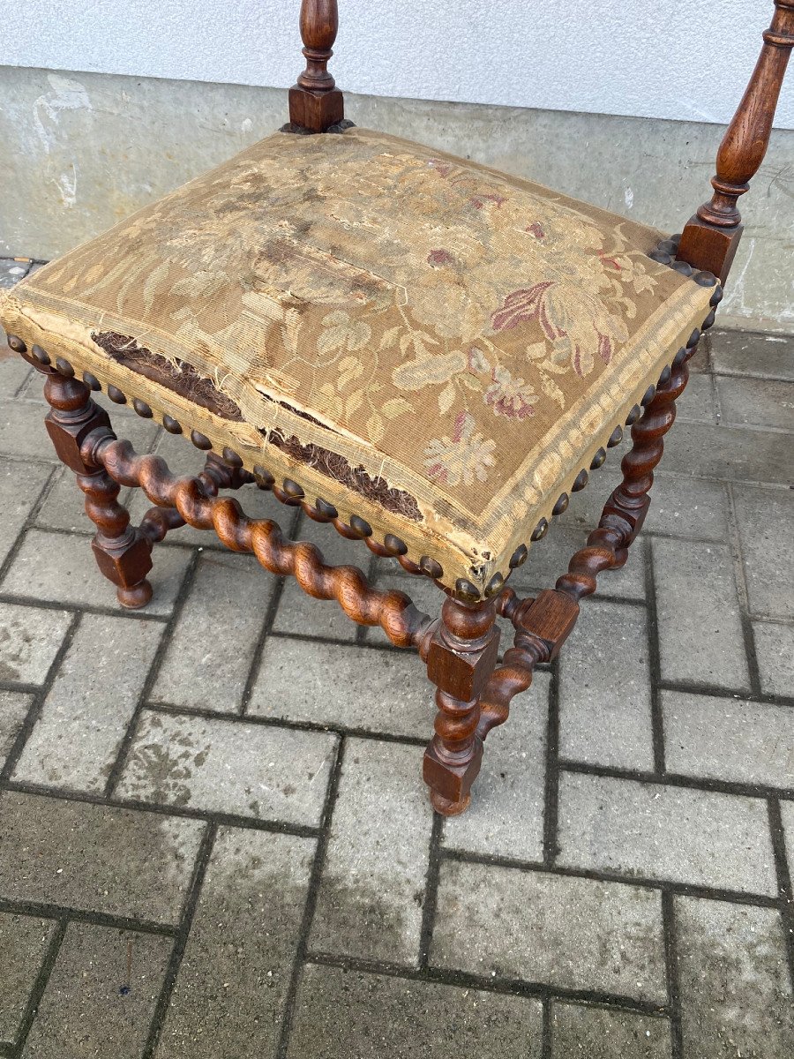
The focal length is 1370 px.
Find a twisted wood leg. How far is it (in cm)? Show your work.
Location: (97, 488)
Edges: (51, 370), (139, 604)
Size in the image = sqrt((139 - 51)^2 + (604 - 370)^2) = 250 px
Actual size: about 24.3 cm
Distance from the camera = focal length * actual size / size in the image = 1370 * 24.3 / 250 = 133.2 cm
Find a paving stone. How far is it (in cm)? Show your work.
Location: (550, 931)
Edges: (438, 907), (663, 952)
Size in the image = sqrt((663 - 438)^2 + (952 - 907)^2) = 229 px
Actual size: about 20.0 cm
Distance from the camera = focal length * actual size / size in the image = 1370 * 20.0 / 229 = 119.7 cm
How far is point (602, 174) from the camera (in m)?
1.684
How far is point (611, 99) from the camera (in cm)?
160.0
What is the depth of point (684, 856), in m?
1.234
